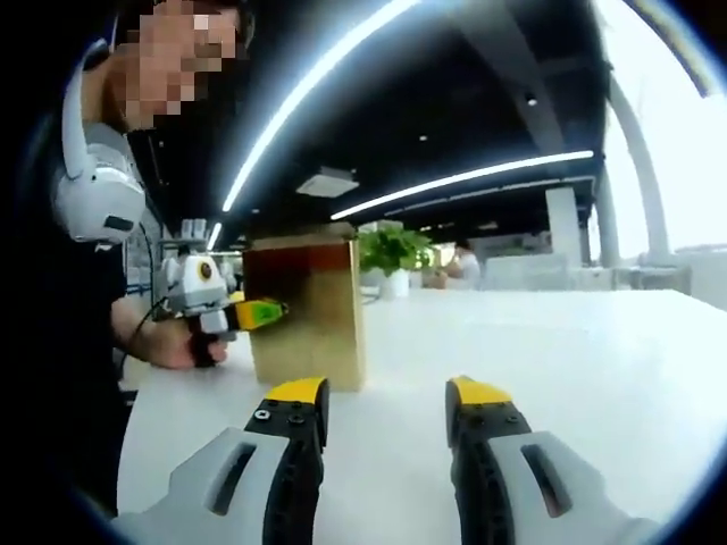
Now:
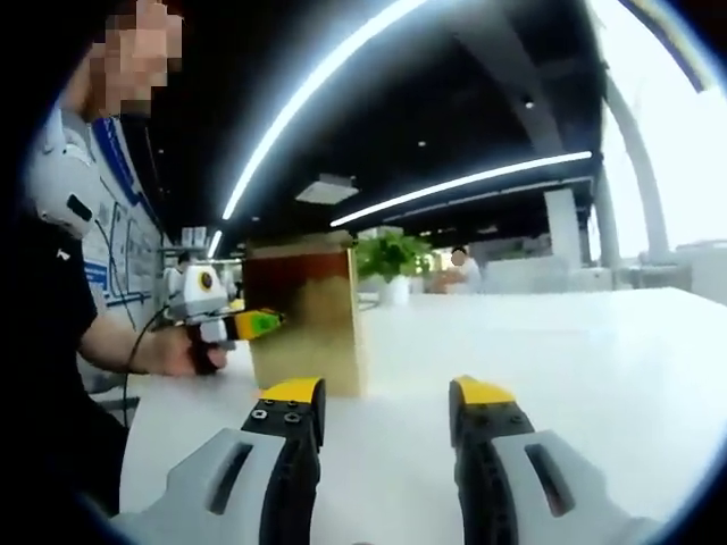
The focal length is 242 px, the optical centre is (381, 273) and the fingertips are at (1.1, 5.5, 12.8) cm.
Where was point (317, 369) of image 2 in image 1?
[318, 362]
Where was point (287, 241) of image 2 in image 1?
[289, 233]
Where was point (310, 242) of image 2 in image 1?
[312, 234]
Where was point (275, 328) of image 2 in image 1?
[277, 319]
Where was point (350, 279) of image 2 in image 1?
[352, 272]
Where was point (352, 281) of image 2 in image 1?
[354, 274]
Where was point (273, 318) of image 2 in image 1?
[275, 307]
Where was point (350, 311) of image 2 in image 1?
[351, 304]
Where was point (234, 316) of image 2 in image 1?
[235, 305]
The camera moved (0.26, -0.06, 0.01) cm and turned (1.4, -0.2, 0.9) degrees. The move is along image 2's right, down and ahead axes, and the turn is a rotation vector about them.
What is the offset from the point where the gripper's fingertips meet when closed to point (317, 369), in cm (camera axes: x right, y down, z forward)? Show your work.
In image 1: (318, 362)
Lens distortion: small
Corrected for the turn = (318, 362) rotated by (-1.4, 0.2, -0.9) degrees = (320, 370)
Parallax in x = 320 - 317 = 3 px, too small to triangulate
Depth: about 20.9 cm
Right of the camera: about -6.0 cm
Down from the camera: about 9.0 cm
From the fingertips = (right, down, depth) - fingertips = (-6.0, 9.0, 20.9) - (1.1, 5.5, 12.8) = (-7.1, 3.5, 8.1) cm
Is that point where the fingertips would close? no
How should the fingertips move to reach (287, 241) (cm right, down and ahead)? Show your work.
In image 1: (289, 233)
Lens distortion: small
Corrected for the turn = (289, 233) rotated by (-1.4, 0.2, -0.9) degrees = (290, 241)
Parallax in x = 290 - 287 = 3 px, too small to triangulate
Depth: about 21.7 cm
Right of the camera: about -8.9 cm
Down from the camera: about -3.0 cm
From the fingertips = (right, down, depth) - fingertips = (-8.9, -3.0, 21.7) - (1.1, 5.5, 12.8) = (-10.0, -8.5, 8.9) cm
Is that point where the fingertips would close? no
